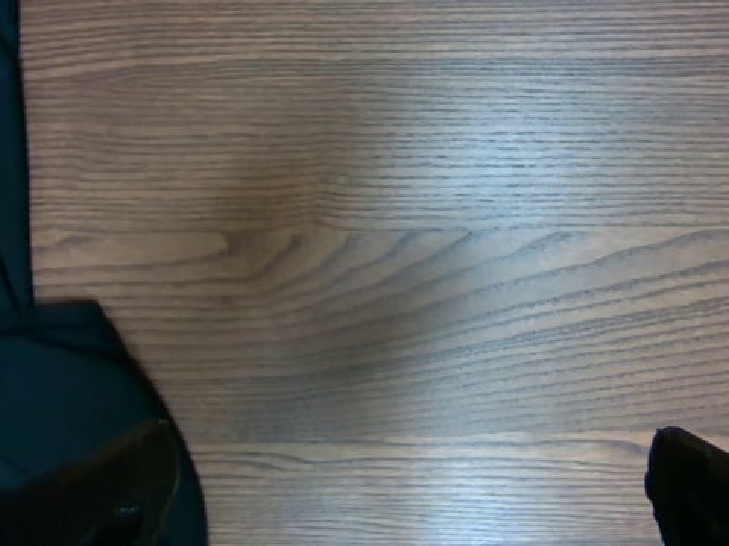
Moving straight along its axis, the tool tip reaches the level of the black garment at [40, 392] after 0.14 m.
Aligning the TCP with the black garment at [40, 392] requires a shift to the left.
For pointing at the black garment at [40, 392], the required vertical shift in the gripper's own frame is down.
